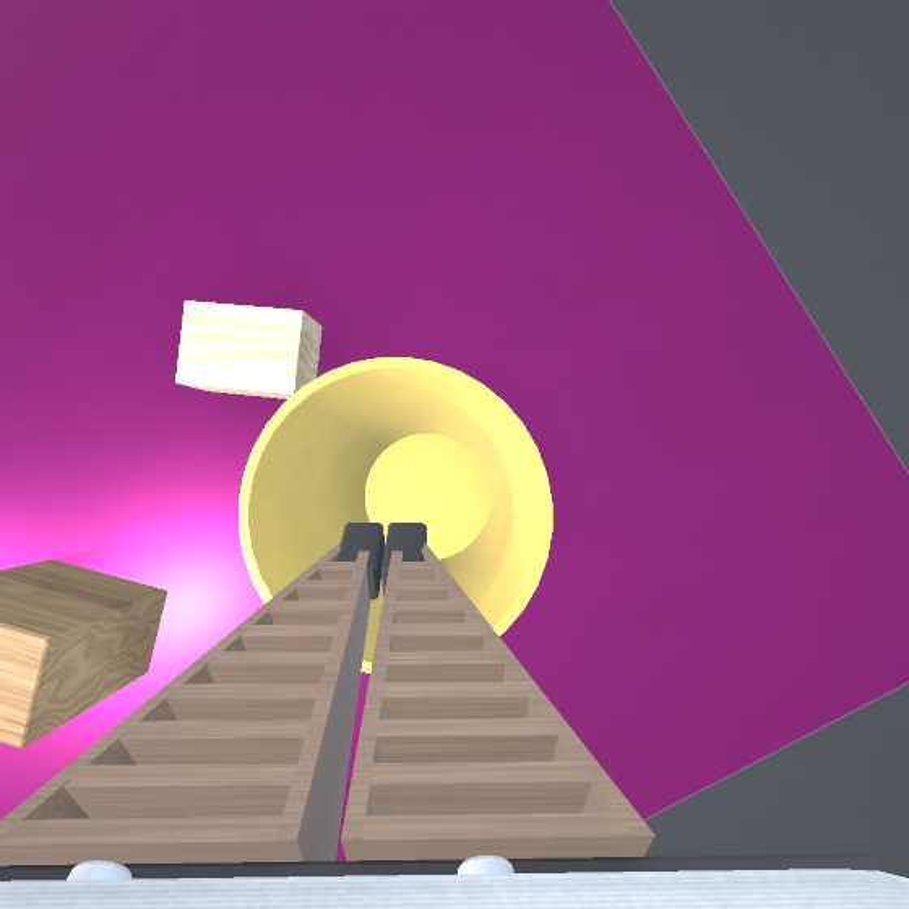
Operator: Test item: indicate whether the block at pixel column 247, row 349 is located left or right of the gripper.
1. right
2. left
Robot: 2
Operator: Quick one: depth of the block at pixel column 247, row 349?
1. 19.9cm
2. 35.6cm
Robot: 1
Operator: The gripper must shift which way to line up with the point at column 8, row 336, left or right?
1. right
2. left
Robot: 2
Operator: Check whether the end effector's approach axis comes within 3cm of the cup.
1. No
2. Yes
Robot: 1
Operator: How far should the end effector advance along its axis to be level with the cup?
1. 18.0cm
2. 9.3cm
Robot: 2
